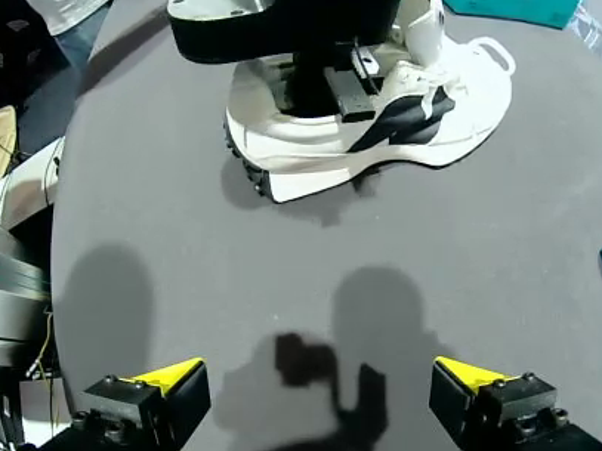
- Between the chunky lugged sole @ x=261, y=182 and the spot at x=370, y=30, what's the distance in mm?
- 167 millimeters.
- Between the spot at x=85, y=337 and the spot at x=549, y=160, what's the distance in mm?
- 542 millimeters.
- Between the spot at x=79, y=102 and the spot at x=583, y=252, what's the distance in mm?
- 700 millimeters.
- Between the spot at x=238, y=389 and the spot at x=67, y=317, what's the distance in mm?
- 209 millimeters.
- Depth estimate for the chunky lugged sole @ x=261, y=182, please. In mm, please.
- 275 millimeters.
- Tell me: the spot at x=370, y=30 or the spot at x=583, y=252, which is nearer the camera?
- The spot at x=370, y=30.
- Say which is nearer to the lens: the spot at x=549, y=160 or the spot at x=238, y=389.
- The spot at x=238, y=389.
